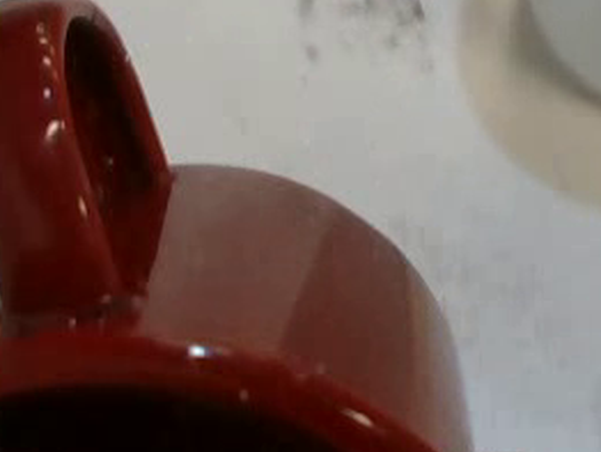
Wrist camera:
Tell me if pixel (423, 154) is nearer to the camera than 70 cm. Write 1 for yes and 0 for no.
1
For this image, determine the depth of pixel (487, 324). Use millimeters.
335
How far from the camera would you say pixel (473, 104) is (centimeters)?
36.8
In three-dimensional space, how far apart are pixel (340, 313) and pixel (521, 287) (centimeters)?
19.5
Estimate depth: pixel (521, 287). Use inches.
13.4
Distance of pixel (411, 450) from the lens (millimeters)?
129
